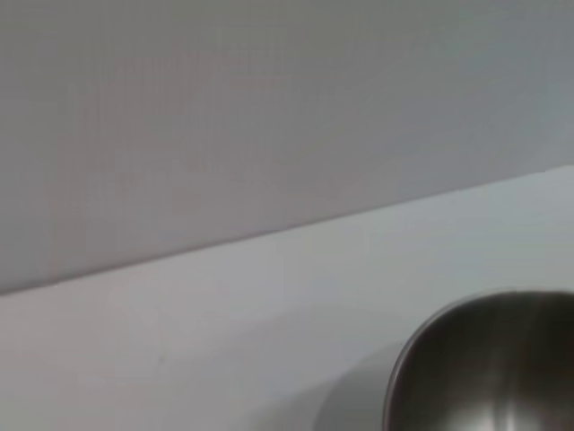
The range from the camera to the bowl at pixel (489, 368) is 0.306 metres.
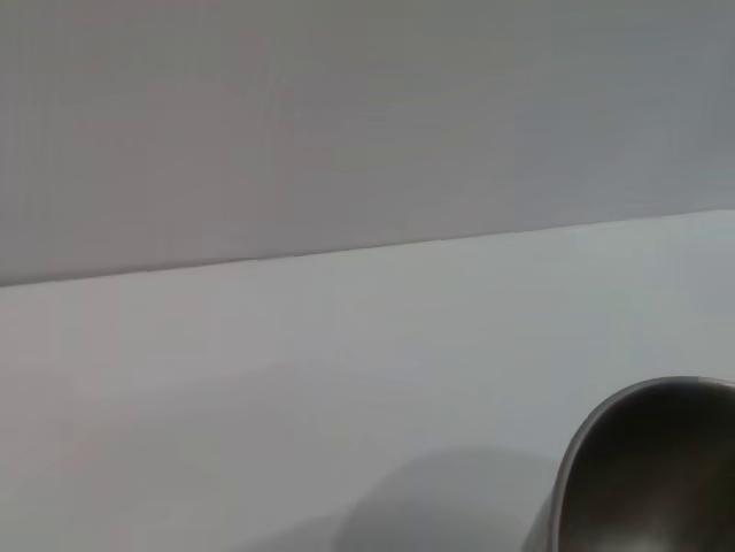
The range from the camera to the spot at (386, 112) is 0.366 metres.
